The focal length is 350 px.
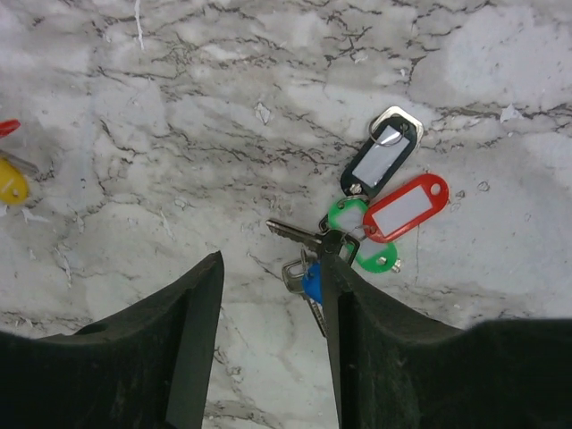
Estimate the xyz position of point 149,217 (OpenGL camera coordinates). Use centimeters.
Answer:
(-8.1, -0.1, -20.7)

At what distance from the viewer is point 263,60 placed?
7.03 inches

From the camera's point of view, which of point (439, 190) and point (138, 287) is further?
point (138, 287)

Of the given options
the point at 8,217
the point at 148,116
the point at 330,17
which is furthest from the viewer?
the point at 8,217

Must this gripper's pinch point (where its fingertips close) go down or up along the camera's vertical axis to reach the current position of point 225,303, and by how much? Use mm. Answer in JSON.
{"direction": "down", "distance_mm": 35}

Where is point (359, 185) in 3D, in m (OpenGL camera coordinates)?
(0.038, 0.016, -0.184)

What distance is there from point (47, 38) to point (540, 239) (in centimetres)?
28.5

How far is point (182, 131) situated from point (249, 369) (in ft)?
0.498

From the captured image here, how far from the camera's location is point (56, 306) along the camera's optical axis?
0.753 ft

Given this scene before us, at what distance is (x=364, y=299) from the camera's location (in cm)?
9.3

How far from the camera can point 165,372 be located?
0.075m

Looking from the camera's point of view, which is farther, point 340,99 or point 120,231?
point 120,231

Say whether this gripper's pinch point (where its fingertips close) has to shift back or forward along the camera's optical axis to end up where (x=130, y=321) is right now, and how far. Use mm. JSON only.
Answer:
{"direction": "back", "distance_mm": 71}

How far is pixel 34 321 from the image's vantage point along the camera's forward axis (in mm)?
235

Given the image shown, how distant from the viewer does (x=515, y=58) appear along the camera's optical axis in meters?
0.166

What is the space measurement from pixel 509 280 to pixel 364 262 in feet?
0.264

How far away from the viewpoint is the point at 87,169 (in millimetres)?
204

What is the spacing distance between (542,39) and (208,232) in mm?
194

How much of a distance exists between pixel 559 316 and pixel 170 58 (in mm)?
260

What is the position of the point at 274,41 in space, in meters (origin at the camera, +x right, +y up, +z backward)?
(-0.006, 0.088, -0.176)

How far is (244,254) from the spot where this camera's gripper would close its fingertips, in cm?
5.9

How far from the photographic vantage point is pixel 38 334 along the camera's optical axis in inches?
9.33

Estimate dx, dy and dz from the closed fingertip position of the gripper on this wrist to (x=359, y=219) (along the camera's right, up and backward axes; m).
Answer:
(0.045, 0.016, -0.039)

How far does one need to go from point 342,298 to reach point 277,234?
0.105 m

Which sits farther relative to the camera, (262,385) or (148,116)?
(262,385)

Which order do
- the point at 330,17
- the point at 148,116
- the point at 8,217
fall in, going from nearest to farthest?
the point at 330,17 → the point at 148,116 → the point at 8,217

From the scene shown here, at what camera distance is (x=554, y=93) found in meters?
0.167
